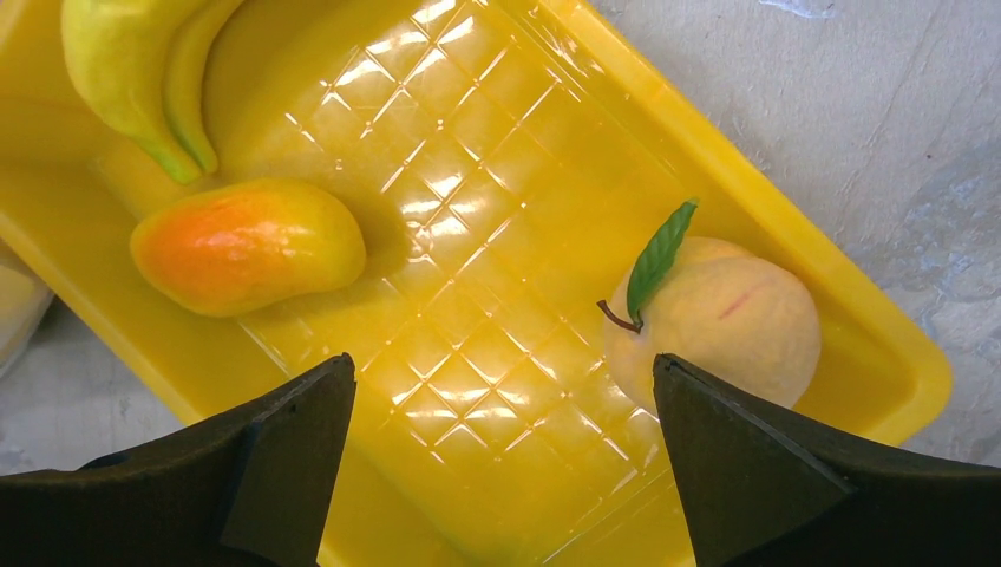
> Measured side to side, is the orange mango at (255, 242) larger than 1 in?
yep
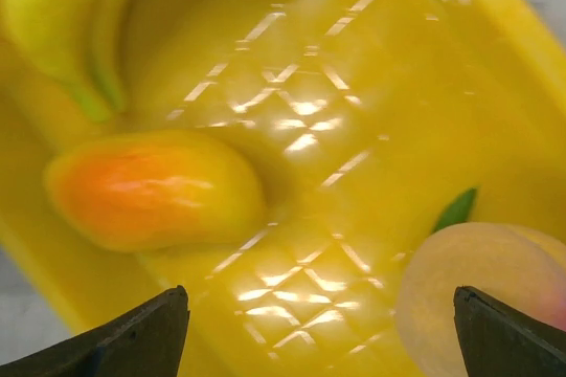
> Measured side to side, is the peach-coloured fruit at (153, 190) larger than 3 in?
nope
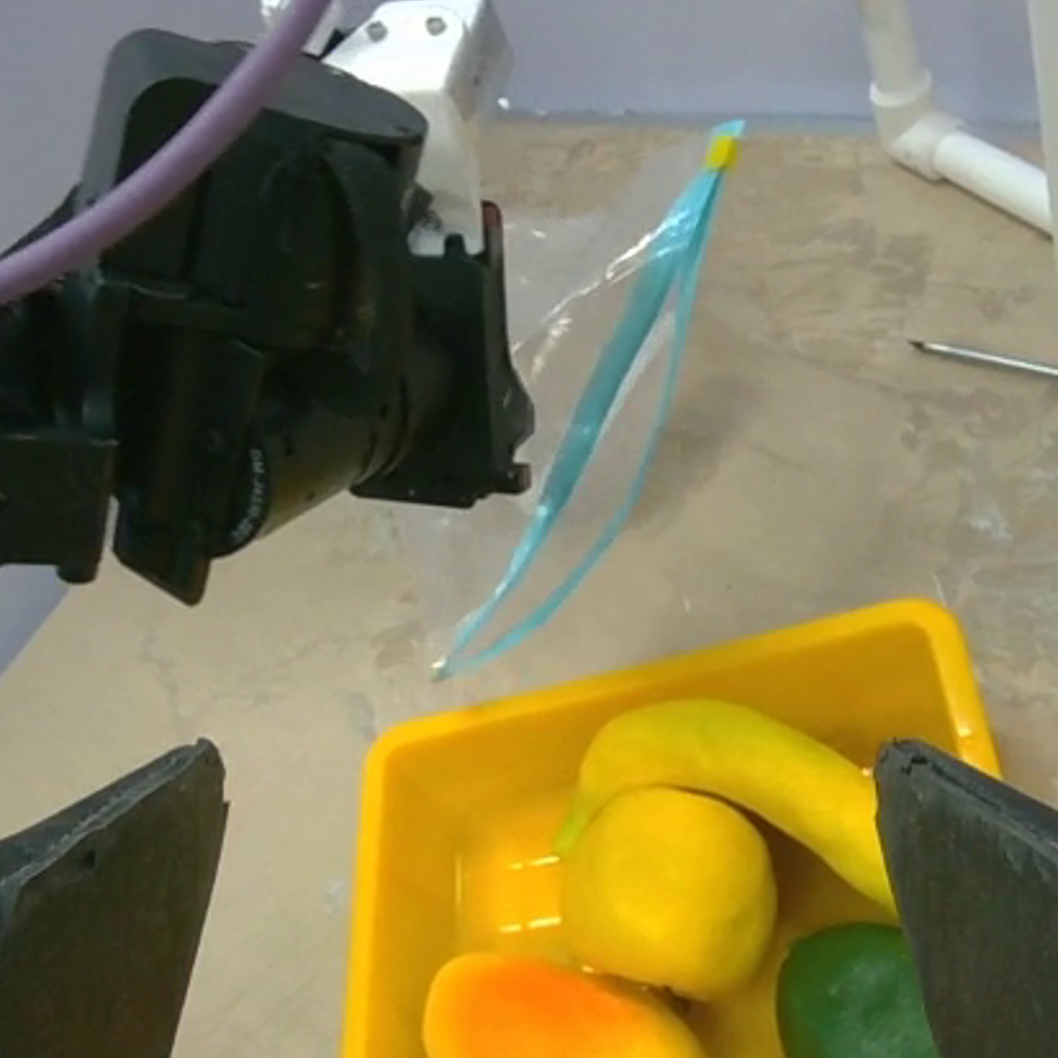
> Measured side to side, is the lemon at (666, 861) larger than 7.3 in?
nope
